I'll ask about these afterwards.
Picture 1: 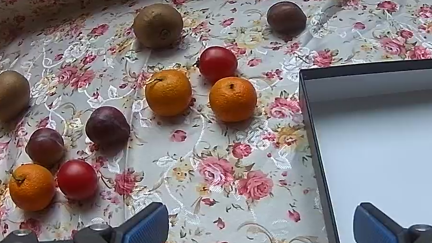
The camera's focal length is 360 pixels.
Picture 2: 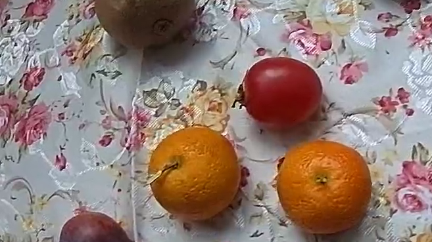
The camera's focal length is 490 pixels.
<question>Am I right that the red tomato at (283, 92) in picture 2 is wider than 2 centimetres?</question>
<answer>Yes.</answer>
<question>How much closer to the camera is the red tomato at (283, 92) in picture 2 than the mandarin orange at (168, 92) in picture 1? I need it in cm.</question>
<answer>8.0 centimetres.</answer>
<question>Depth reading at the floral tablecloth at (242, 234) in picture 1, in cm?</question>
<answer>Approx. 25.1 centimetres.</answer>
